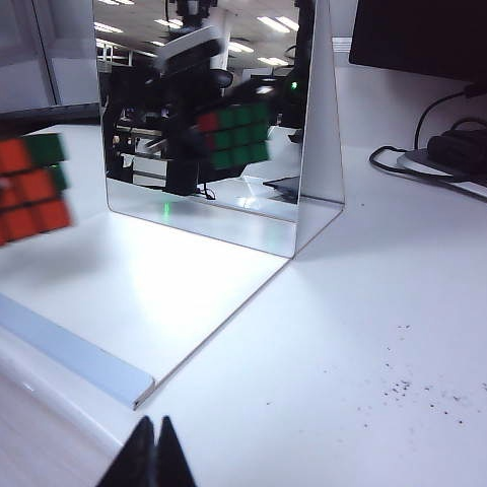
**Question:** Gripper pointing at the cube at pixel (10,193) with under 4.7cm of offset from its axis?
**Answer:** No

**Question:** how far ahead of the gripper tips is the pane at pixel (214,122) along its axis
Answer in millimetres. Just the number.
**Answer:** 258

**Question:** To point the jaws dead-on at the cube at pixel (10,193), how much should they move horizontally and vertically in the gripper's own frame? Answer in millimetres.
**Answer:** left 108, down 38

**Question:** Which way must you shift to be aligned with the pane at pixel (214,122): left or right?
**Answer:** right

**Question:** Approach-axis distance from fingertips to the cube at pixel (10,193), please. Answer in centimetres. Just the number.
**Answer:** 18.6

